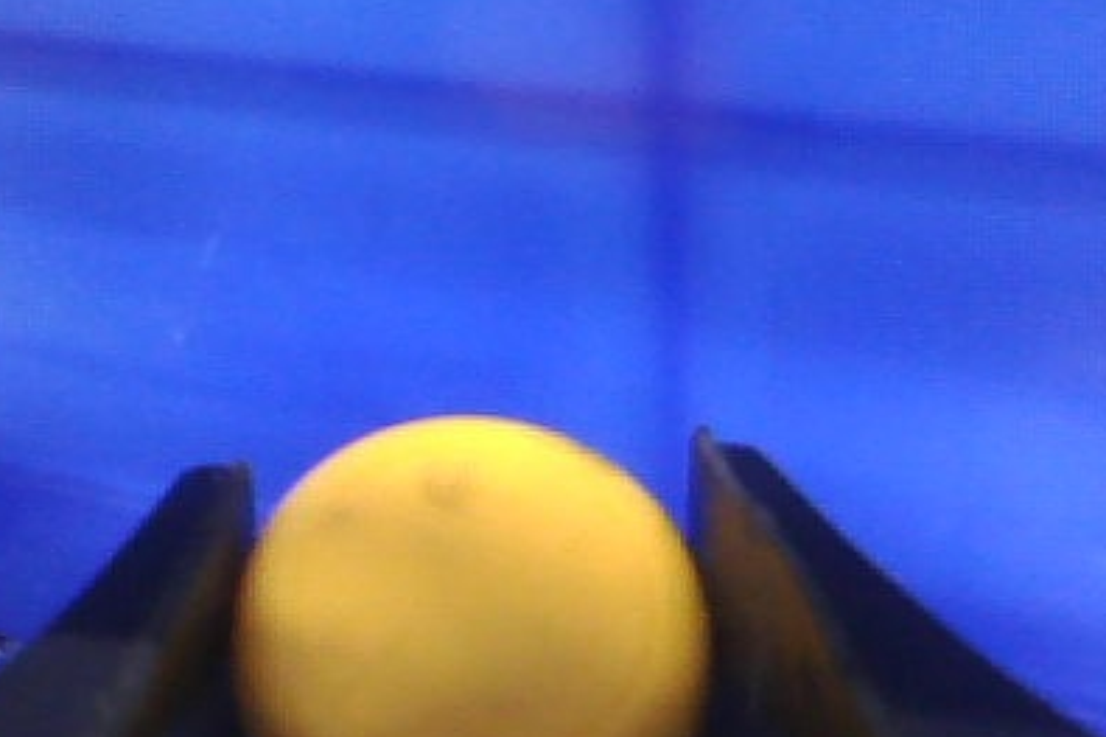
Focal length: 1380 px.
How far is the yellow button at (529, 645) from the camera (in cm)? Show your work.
Real size: about 3.4 cm
Endpoints: (236, 645), (707, 645)
Apparent size = 707 - 236 = 471 px
Depth = focal length * real size / apparent size = 1380 * 3.4 / 471 = 10.0 cm
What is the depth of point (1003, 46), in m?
0.101
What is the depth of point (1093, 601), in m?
0.175
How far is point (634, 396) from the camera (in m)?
0.161
